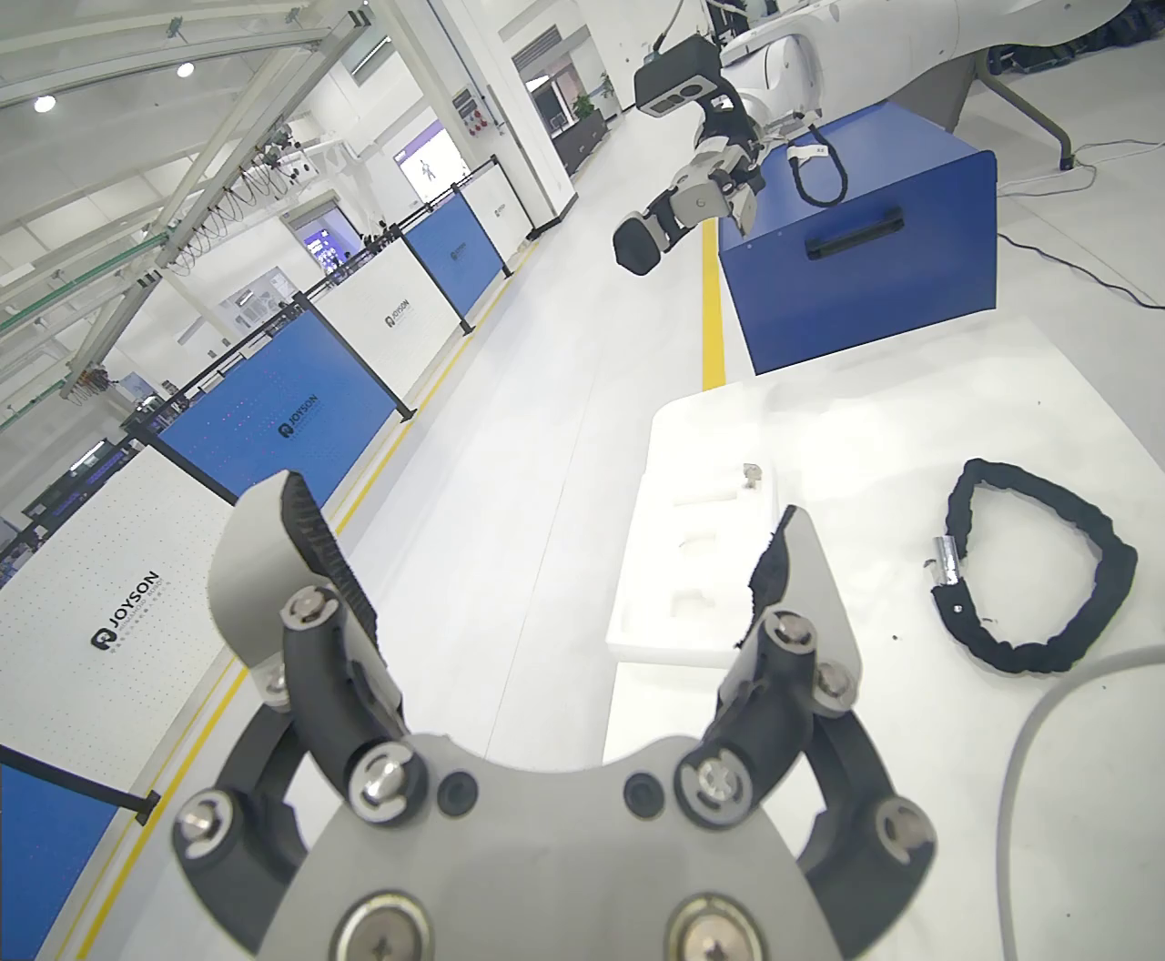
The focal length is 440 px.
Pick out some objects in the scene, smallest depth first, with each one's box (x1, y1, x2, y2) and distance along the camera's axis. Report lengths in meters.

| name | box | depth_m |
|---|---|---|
| small metal part | [875, 797, 937, 865] | 0.061 |
| small metal part | [176, 789, 234, 860] | 0.061 |
| small metal part | [813, 660, 857, 716] | 0.075 |
| small metal part | [765, 611, 816, 653] | 0.081 |
| small metal part | [930, 535, 961, 586] | 0.420 |
| blue metal box | [719, 104, 997, 373] | 0.661 |
| blue partition panel | [161, 312, 395, 504] | 2.923 |
| white partition panel | [316, 241, 460, 397] | 3.725 |
| blue partition panel | [406, 194, 502, 319] | 4.532 |
| white partition panel | [462, 164, 532, 260] | 5.363 |

